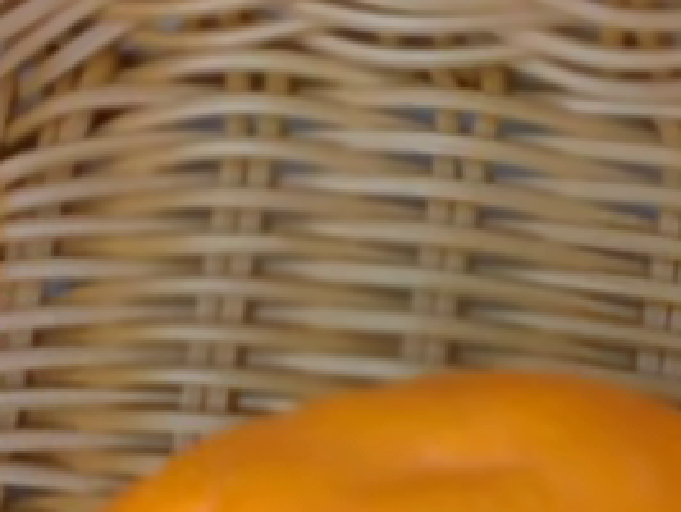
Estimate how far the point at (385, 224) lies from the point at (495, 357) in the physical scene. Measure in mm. 20 millimetres.
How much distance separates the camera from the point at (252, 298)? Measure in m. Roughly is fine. 0.18 metres.
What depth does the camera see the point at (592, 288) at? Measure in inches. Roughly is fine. 7 inches.
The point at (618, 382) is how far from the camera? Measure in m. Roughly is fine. 0.17 metres.
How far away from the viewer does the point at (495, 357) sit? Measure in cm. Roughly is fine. 17 centimetres.
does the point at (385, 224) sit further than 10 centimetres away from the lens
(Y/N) Y.
